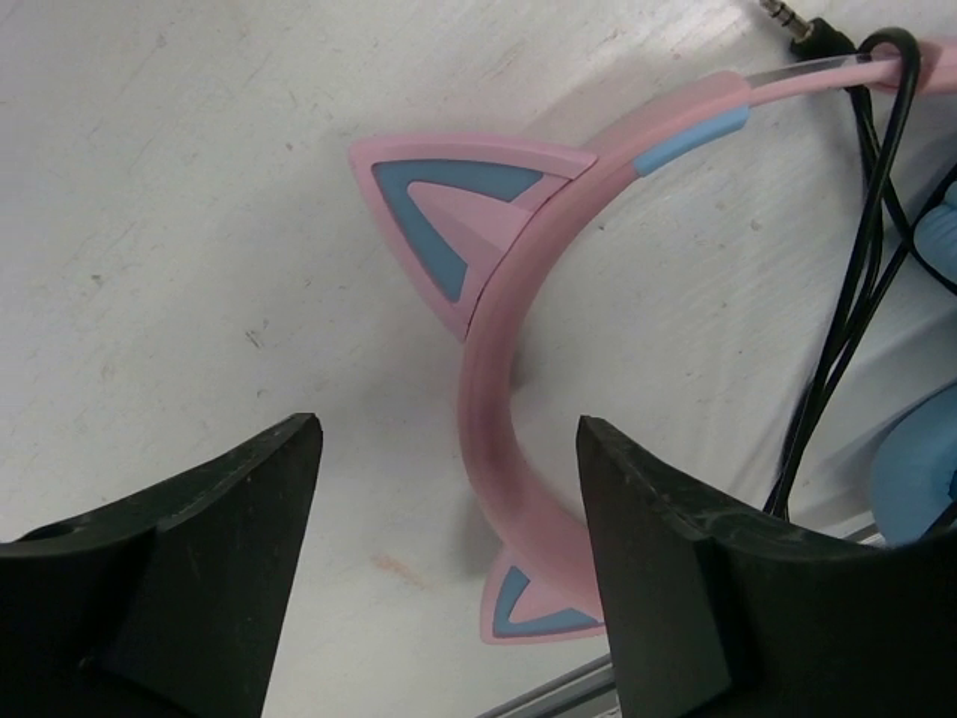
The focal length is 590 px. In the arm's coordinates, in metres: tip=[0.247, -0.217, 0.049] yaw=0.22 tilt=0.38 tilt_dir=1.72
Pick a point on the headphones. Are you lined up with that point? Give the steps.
Headphones: at (480, 213)
Spot straight below the gripper: (447, 364)
Gap right in the picture ≈ 0.008 m
Gap up in the picture ≈ 0.054 m
Picture right, in the arm's axes = (cos(yaw), sin(yaw)) = (cos(0.22), sin(0.22)) = (0.976, 0.218)
Picture up, in the arm's axes = (-sin(yaw), cos(yaw)) = (-0.218, 0.976)
Move = gap right × picture right + gap up × picture up = 0.008 × (0.976, 0.218) + 0.054 × (-0.218, 0.976) = (-0.004, 0.054) m
Target = tip + move = (0.247, -0.217) + (-0.004, 0.054) = (0.243, -0.163) m
Length of the move = √((-0.004)² + 0.054²) = 0.054 m
Lined up (within 0.02 m)? 0.054 ≥ 0.02, so no
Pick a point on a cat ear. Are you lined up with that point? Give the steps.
Cat ear: at (450, 198)
Spot straight below the gripper: (447, 364)
Gap right in the picture ≈ 0.001 m
Gap up in the picture ≈ 0.057 m
Picture right, in the arm's axes = (cos(yaw), sin(yaw)) = (cos(0.22), sin(0.22)) = (0.976, 0.218)
Picture up, in the arm's axes = (-sin(yaw), cos(yaw)) = (-0.218, 0.976)
Move = gap right × picture right + gap up × picture up = 0.001 × (0.976, 0.218) + 0.057 × (-0.218, 0.976) = (-0.011, 0.056) m
Target = tip + move = (0.247, -0.217) + (-0.011, 0.056) = (0.236, -0.161) m
Length of the move = √((-0.011)² + 0.056²) = 0.057 m
Lined up (within 0.02 m)? 0.057 ≥ 0.02, so no
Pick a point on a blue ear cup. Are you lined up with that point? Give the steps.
Blue ear cup: at (915, 462)
Spot straight below the gripper: (447, 364)
Gap right in the picture ≈ 0.145 m
Gap up in the picture ≈ -0.027 m
Picture right, in the arm's axes = (cos(yaw), sin(yaw)) = (cos(0.22), sin(0.22)) = (0.976, 0.218)
Picture up, in the arm's axes = (-sin(yaw), cos(yaw)) = (-0.218, 0.976)
Move = gap right × picture right + gap up × picture up = 0.145 × (0.976, 0.218) + (-0.027) × (-0.218, 0.976) = (0.147, 0.005) m
Target = tip + move = (0.247, -0.217) + (0.147, 0.005) = (0.394, -0.212) m
Length of the move = √(0.147² + 0.005²) = 0.147 m
Lined up (within 0.02 m)? 0.147 ≥ 0.02, so no
